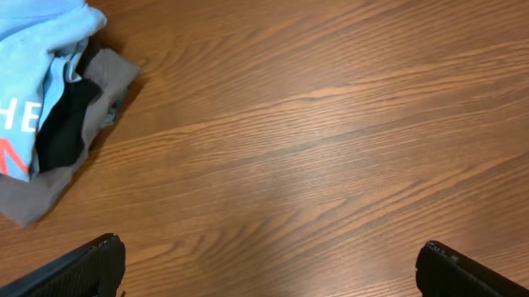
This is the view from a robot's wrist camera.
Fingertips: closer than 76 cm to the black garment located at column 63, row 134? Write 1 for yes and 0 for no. 1
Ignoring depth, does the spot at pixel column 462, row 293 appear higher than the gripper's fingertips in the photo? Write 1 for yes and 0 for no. 0
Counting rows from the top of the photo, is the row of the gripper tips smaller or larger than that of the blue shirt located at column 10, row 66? larger
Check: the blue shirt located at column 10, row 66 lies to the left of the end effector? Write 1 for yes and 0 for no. 1
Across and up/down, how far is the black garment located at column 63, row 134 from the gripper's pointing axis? 26.2 cm left, 8.7 cm down
